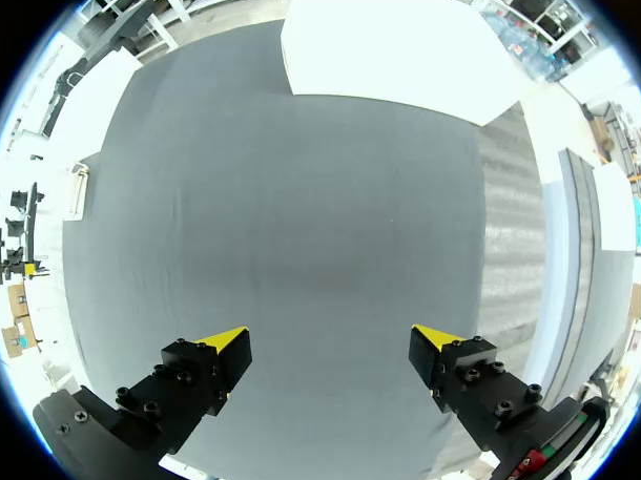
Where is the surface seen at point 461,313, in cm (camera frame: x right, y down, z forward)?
(24.0, 12.4, 31.0)

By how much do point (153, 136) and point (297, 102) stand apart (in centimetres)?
32.4

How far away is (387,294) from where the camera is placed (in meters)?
0.317

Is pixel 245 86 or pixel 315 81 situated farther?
pixel 245 86

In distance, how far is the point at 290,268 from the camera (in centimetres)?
32.4

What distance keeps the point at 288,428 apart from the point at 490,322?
0.436 meters

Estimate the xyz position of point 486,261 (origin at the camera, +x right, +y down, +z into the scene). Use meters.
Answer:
(0.289, 0.034, 0.311)

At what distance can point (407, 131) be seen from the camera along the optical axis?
1.065 feet

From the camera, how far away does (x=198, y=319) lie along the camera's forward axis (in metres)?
0.328

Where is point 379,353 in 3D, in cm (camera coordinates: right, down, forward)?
(9.4, 18.0, 31.3)

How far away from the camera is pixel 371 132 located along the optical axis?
32.7 centimetres

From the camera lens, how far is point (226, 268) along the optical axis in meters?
0.328

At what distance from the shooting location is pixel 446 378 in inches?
2.78

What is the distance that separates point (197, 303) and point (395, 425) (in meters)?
0.441

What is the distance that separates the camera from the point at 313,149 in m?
0.329

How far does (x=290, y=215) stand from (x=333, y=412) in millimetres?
350

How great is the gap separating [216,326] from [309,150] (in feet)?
1.060

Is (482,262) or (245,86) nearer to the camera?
(482,262)

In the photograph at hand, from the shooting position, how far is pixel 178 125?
13.52 inches

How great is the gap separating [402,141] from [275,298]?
323 millimetres
